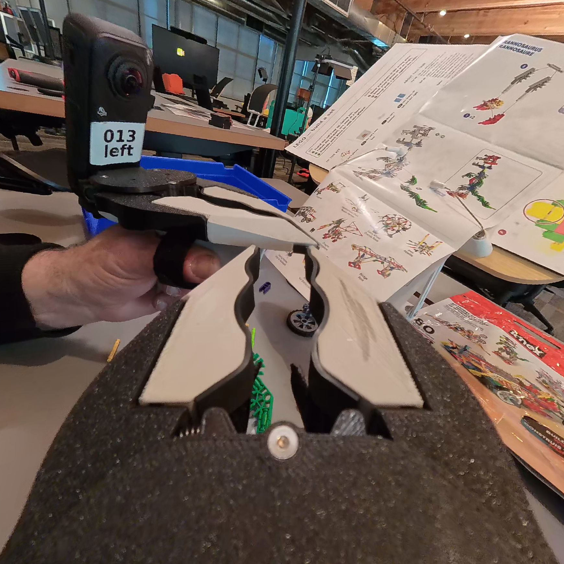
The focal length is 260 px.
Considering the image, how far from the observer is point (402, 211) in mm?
283

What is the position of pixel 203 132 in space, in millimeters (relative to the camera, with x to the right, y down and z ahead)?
(-225, -432, 745)

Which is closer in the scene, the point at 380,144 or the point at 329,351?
the point at 329,351

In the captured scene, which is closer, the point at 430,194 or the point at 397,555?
the point at 397,555

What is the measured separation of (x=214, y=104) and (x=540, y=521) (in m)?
4.786

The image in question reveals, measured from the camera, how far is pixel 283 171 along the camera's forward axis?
3.681 meters

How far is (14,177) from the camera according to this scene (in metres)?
0.385

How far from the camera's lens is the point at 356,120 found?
403mm

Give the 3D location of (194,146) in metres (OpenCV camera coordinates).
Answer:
(-0.262, -0.409, 0.779)

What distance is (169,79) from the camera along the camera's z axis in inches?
163.10

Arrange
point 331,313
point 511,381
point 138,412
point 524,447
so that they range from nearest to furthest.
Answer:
point 138,412 → point 331,313 → point 524,447 → point 511,381

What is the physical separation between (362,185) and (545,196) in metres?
0.177

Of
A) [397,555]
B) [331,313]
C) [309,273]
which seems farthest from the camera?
[309,273]

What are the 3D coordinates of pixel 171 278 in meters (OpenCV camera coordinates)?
(-0.070, -0.002, 0.166)

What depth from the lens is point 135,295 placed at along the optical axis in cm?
20.0

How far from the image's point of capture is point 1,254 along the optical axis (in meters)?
0.200

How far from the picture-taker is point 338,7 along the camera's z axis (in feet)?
14.879

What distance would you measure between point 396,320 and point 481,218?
0.259 meters

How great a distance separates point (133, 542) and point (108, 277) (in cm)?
17.9

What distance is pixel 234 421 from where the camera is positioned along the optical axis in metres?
0.228

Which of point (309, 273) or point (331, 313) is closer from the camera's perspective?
point (331, 313)

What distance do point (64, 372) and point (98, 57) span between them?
240 mm

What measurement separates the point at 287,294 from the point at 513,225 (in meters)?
0.276
